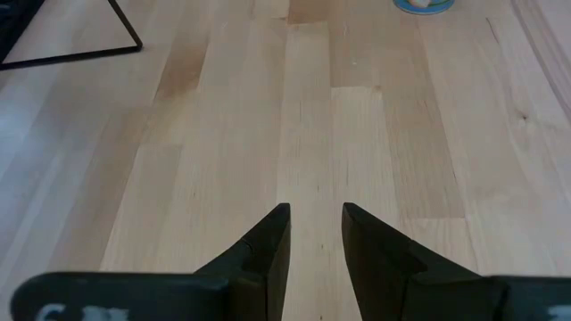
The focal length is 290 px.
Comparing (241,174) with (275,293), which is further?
(241,174)

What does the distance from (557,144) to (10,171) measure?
1.632 feet

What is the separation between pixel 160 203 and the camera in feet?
0.816

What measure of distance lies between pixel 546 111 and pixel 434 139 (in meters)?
0.096

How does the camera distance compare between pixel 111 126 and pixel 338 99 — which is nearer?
pixel 338 99

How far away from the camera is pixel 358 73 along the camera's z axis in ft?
0.939

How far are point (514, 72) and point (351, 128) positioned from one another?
159mm

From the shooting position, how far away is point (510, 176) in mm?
216

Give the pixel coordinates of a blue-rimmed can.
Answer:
(424,4)

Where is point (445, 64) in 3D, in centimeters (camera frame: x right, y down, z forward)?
(15.2, -9.5, 27.6)

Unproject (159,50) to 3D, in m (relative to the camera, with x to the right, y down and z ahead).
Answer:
(-0.156, -0.137, 0.348)

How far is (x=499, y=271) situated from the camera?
7.41 inches

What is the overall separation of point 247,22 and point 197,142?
0.564 feet

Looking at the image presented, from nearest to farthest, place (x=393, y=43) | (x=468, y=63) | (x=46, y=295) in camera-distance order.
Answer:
(x=46, y=295), (x=468, y=63), (x=393, y=43)

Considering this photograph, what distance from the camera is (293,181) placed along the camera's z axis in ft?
0.789

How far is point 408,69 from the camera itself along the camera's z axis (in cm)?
27.9

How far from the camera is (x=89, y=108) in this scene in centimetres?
31.7

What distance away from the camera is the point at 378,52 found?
0.296 meters
